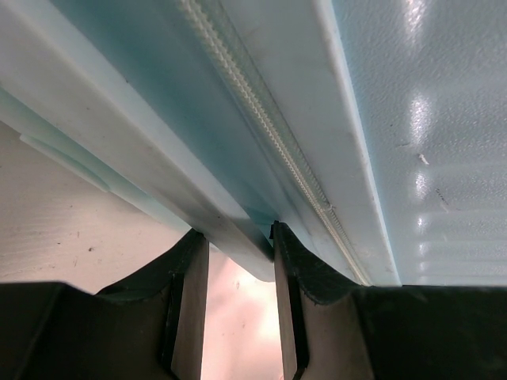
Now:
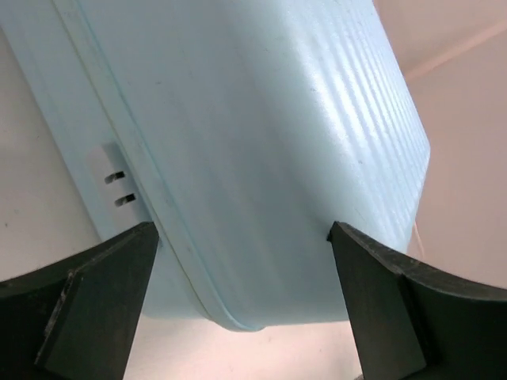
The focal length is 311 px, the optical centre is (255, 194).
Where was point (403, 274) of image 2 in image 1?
on the gripper
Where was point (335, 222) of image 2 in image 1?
on the gripper
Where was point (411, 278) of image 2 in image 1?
on the gripper
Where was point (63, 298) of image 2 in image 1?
on the gripper
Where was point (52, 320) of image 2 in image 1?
on the gripper
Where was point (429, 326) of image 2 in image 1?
on the gripper
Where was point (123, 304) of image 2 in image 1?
on the gripper
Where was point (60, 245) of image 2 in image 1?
out of view
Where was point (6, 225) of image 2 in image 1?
out of view
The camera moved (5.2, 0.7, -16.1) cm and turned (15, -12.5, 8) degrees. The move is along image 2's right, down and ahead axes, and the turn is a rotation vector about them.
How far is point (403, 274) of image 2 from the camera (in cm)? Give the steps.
Same point in image 1: it moves with the camera, so can't triangulate
Depth by eye ~ 8.3 cm
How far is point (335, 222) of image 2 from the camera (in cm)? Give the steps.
Same point in image 1: it moves with the camera, so can't triangulate
Depth by eye ~ 14.4 cm
